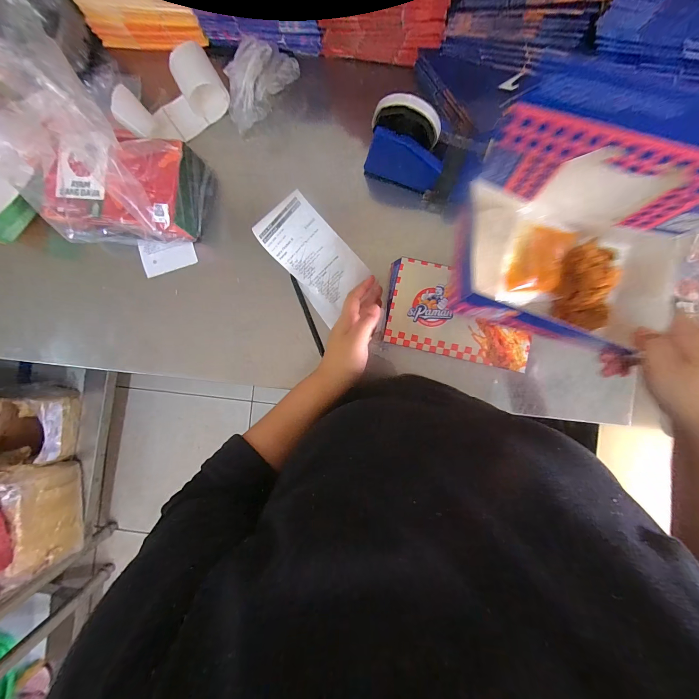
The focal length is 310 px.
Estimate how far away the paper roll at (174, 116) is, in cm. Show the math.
Endpoints: (120, 125), (213, 65)
Physical span ≈ 15.3 cm
Span in pixels = √((213 − 120)² + (125 − 65)²) = 111 px
Depth = focal length × physical span / span in pixels = 310 × 15.3 / 111 = 42.7 cm
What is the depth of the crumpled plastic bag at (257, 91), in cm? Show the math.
Endpoints: (296, 59), (238, 130)
Physical span ≈ 12.2 cm
Span in pixels = √((296 − 238)² + (130 − 59)²) = 92 px
Depth = focal length × physical span / span in pixels = 310 × 12.2 / 92 = 41.1 cm
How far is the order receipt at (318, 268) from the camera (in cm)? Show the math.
Endpoints: (258, 221), (339, 316)
Physical span ≈ 16.5 cm
Span in pixels = √((339 − 258)² + (316 − 221)²) = 125 px
Depth = focal length × physical span / span in pixels = 310 × 16.5 / 125 = 40.9 cm
